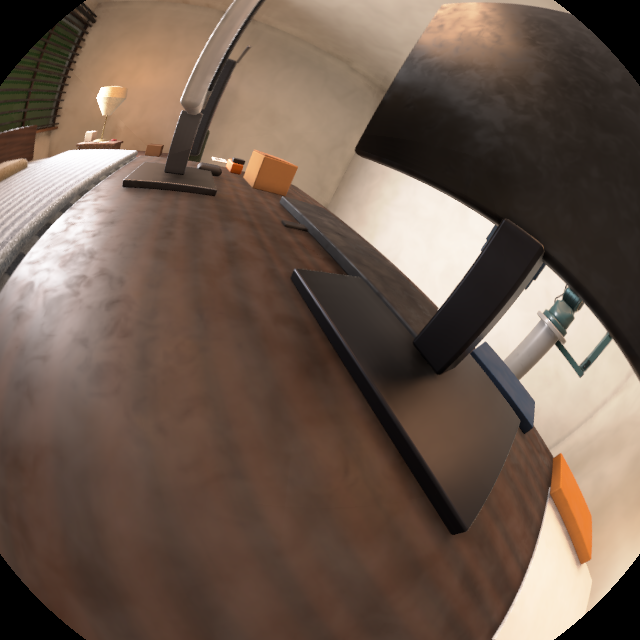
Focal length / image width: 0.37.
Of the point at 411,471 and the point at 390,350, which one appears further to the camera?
the point at 390,350

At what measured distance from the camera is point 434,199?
239.8 cm

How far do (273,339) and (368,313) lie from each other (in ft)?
0.45

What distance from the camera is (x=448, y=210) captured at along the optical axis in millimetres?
2272

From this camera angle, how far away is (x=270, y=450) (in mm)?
145

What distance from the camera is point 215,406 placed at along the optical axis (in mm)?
152

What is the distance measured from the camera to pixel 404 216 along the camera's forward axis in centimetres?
277.3

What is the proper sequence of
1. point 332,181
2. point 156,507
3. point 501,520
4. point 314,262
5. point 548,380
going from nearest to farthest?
point 156,507
point 501,520
point 314,262
point 548,380
point 332,181

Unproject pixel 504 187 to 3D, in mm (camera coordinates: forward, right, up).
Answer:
(189, 215, 154)

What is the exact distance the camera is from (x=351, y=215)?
3557 mm

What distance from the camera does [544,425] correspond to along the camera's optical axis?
140.2cm

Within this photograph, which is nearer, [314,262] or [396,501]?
[396,501]

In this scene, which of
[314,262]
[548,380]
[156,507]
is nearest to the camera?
[156,507]

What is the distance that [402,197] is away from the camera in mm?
2768

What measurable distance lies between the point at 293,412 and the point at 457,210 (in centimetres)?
285.7

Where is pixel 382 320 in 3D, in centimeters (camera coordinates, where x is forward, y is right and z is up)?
(31.3, 8.4, -0.1)

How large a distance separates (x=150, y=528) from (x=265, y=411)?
4.68 inches

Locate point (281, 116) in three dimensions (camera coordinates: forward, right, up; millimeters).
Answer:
(2511, -549, 2904)

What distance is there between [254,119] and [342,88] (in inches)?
57.90

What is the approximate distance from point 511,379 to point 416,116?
0.53 metres

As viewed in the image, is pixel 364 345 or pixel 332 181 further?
pixel 332 181

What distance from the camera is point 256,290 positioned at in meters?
0.28

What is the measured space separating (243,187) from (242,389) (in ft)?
2.34
